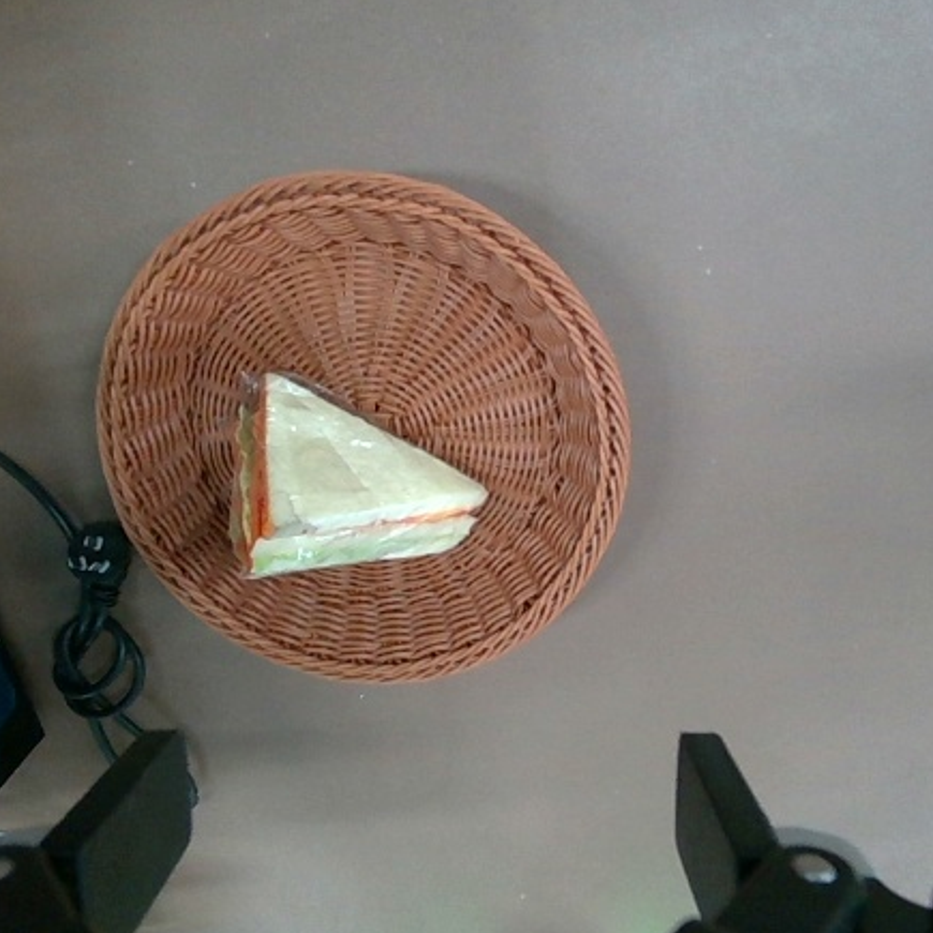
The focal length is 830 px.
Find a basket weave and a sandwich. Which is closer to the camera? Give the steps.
Basket weave: at (378, 286), depth ≈ 46.1 cm
Sandwich: at (331, 490), depth ≈ 41.5 cm
Depths: 41.5 < 46.1
Closer: sandwich
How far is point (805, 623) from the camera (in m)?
0.546
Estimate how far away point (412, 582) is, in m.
0.532
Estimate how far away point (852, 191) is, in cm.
45.0
